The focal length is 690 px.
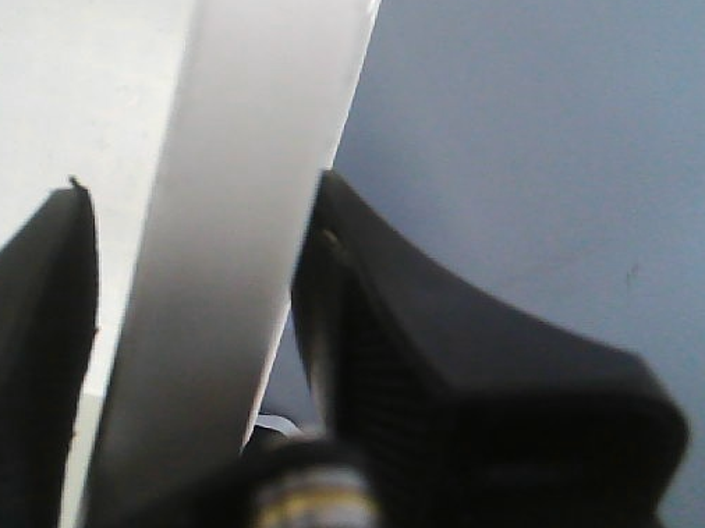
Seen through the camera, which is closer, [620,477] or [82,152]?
[620,477]

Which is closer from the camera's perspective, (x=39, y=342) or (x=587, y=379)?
(x=587, y=379)

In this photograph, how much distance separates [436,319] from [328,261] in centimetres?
3.1

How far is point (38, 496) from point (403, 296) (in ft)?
0.168

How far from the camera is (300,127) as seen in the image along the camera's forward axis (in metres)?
0.090

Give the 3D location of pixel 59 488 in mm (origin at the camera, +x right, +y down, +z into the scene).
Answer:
(-41, 31, 98)

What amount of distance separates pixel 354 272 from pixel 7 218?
232mm

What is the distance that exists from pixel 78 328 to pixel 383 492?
58mm

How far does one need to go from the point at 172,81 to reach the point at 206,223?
0.201 meters

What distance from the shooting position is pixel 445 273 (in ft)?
0.297

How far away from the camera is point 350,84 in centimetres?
8.7

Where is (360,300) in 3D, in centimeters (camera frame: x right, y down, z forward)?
(0.1, 0.4, 8.6)

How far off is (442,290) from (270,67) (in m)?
0.036

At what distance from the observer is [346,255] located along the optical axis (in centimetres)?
9.5

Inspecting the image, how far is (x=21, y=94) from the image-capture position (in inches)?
10.49

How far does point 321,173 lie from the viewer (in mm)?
99

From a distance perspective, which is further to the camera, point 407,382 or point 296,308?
point 296,308

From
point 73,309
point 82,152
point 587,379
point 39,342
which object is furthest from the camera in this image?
point 82,152

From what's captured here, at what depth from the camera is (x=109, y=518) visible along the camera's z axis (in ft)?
0.319

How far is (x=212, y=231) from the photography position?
0.091 meters

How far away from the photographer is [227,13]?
3.32 inches

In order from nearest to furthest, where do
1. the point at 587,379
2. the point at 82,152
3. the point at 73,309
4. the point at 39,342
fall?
the point at 587,379 < the point at 39,342 < the point at 73,309 < the point at 82,152

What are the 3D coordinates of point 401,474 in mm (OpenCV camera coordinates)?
(5, 21, 71)
